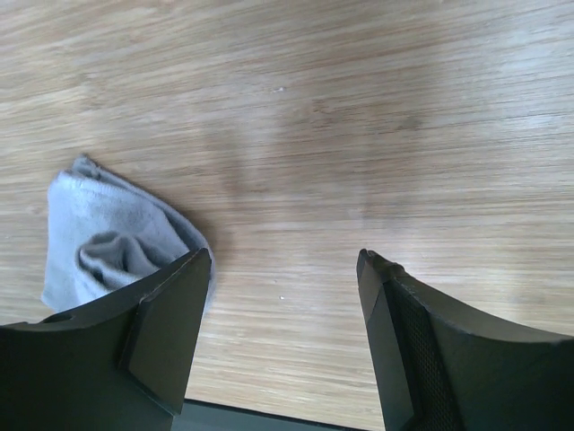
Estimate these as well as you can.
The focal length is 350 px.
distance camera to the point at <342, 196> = 6.1 in
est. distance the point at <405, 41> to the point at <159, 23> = 3.6 in
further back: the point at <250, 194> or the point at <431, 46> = The point at <250, 194>
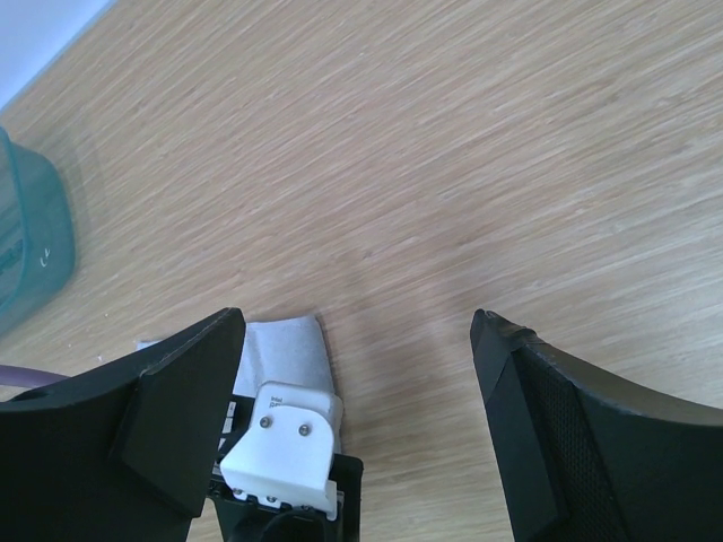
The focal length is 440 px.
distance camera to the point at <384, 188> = 14.8 in
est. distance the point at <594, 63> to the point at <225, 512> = 14.8 in
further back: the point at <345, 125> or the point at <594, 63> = The point at <345, 125>
